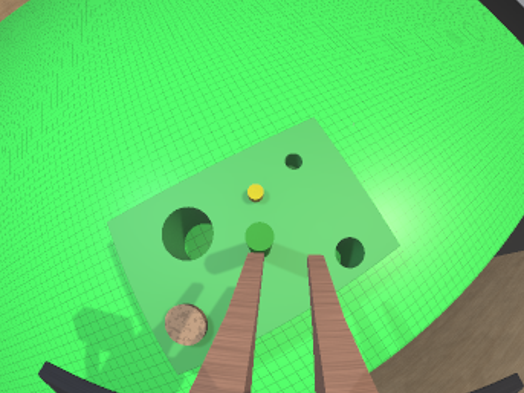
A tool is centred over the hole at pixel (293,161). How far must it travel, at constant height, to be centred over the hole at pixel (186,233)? 9.6 centimetres.
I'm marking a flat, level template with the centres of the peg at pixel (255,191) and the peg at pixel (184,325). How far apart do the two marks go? 10.5 centimetres.
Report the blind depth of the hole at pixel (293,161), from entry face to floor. 2.5 centimetres.
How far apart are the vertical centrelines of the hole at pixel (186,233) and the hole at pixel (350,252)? 11.8 centimetres.
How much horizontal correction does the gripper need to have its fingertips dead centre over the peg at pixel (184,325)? 7.5 centimetres.
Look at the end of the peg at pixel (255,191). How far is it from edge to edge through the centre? 1.1 centimetres.
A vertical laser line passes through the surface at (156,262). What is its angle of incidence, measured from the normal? 0 deg.
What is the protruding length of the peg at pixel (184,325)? 0.8 centimetres.
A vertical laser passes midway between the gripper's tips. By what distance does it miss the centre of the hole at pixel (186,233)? 6.7 centimetres.
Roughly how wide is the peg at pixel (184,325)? 2.9 centimetres.
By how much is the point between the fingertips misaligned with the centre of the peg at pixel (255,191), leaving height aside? 5.2 centimetres.
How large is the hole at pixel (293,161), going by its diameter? 1.4 centimetres.
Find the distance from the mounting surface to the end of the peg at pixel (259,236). 5.6 centimetres.
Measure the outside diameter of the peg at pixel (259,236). 1.4 centimetres.
